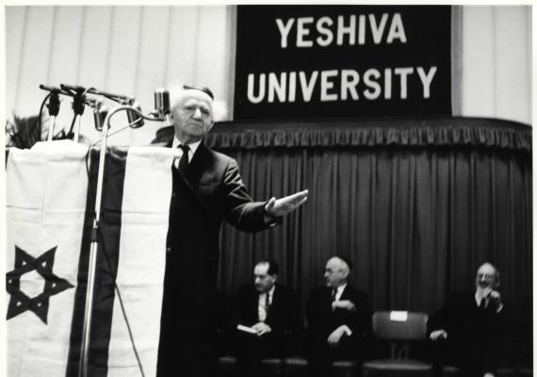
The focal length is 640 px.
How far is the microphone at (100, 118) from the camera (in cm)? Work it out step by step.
Opposite edges: (103, 103), (95, 128)
Actual size across the view ≈ 11.0 cm
Apparent size = √((103 − 95)² + (128 − 103)²) = 26 px
Depth = focal length × actual size ÷ apparent size = 640 × 11.0 ÷ 26 = 270.8 cm
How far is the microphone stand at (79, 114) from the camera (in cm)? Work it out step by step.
Opposite edges: (80, 87), (76, 141)
Actual size across the view ≈ 23.0 cm
Apparent size = √((80 − 76)² + (141 − 87)²) = 54 px
Depth = focal length × actual size ÷ apparent size = 640 × 23.0 ÷ 54 = 272.6 cm
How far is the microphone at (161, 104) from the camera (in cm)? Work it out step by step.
Opposite edges: (161, 89), (162, 120)
Actual size across the view ≈ 12.5 cm
Apparent size = √((162 − 161)² + (120 − 89)²) = 31 px
Depth = focal length × actual size ÷ apparent size = 640 × 12.5 ÷ 31 = 258.1 cm
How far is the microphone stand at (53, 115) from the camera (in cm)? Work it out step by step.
Opposite edges: (52, 91), (52, 140)
Actual size across the view ≈ 21.3 cm
Apparent size = 140 − 91 = 49 px
Depth = focal length × actual size ÷ apparent size = 640 × 21.3 ÷ 49 = 278.2 cm
